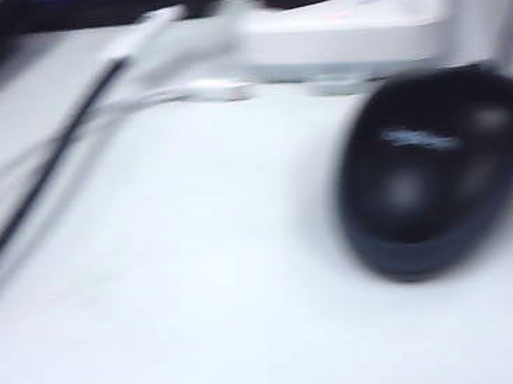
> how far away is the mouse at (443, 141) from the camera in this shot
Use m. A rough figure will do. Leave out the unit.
0.18
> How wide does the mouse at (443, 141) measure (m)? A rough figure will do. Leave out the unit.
0.05
